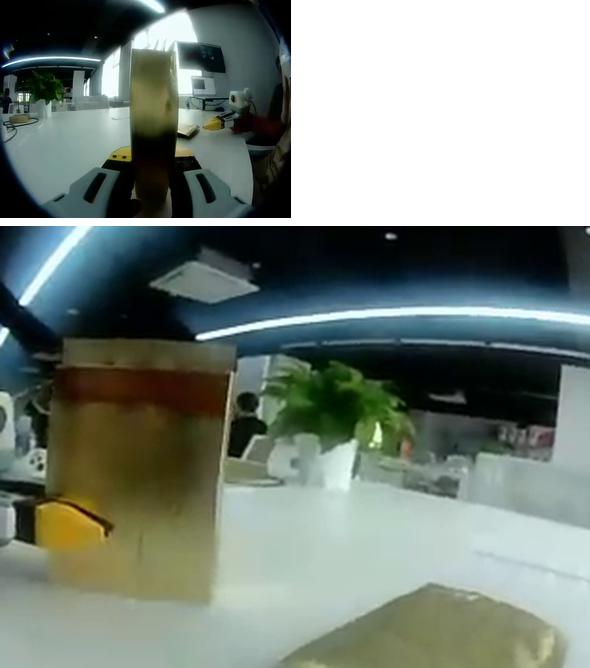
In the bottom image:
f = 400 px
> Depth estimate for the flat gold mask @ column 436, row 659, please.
The distance between the lens and the flat gold mask @ column 436, row 659 is 166 millimetres.
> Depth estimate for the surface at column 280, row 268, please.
The distance between the lens and the surface at column 280, row 268 is 3853 millimetres.
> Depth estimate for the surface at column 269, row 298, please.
The distance between the lens and the surface at column 269, row 298 is 4530 millimetres.
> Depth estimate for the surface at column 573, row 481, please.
The distance between the lens and the surface at column 573, row 481 is 963 millimetres.
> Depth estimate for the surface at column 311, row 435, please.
The distance between the lens and the surface at column 311, row 435 is 954 millimetres.
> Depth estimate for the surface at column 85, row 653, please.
The distance between the lens and the surface at column 85, row 653 is 166 millimetres.
